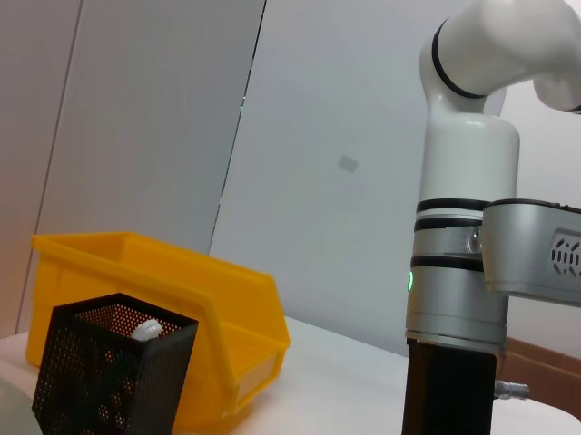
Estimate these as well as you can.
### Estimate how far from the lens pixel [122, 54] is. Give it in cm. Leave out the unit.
62.2

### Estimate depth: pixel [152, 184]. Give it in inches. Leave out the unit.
29.2

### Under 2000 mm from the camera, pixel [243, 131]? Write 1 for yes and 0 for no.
1

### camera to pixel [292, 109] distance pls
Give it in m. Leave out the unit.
0.916

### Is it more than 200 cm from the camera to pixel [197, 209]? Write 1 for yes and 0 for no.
0

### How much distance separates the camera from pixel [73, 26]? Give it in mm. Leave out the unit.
545

